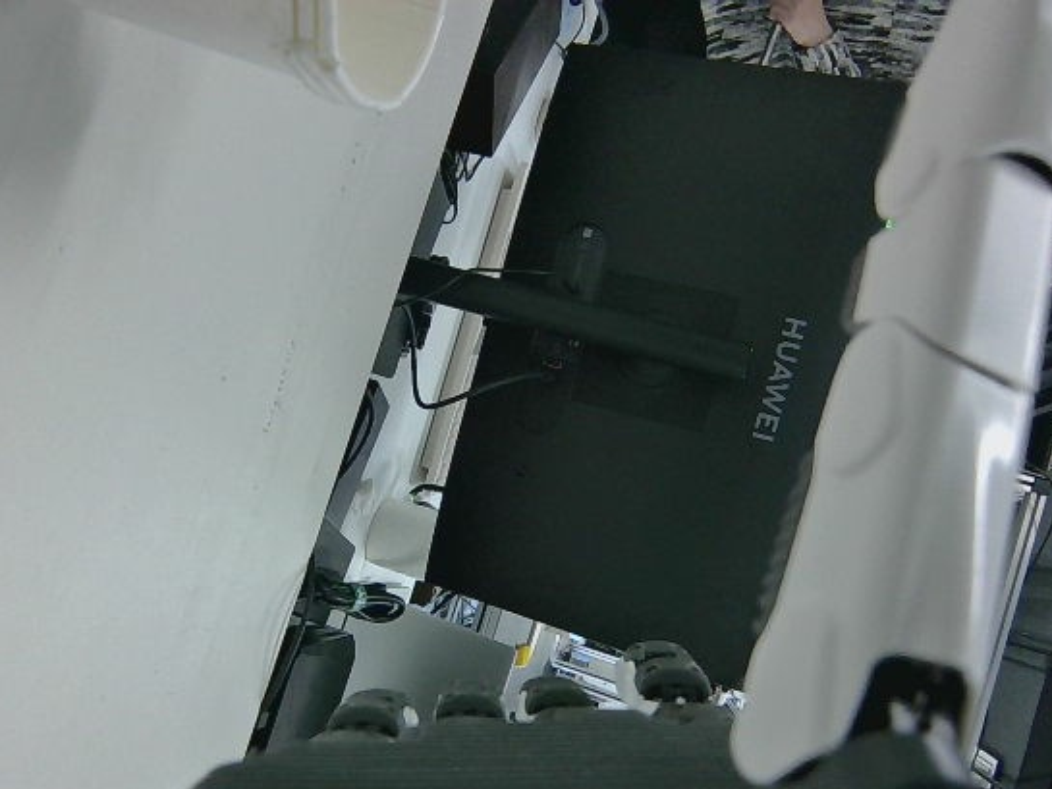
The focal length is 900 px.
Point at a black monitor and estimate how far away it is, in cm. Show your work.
Position in the image: (618, 492)
Opposite edges: (577, 631), (744, 67)
Span in the image = √((744 - 577)² + (631 - 67)²) = 588 px
Physical span ≈ 52.5 cm
Depth = focal length × physical span / span in the image = 900 × 52.5 / 588 = 80.4 cm
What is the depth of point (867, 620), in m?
0.091
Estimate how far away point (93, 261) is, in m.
0.333
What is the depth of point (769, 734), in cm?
9.4
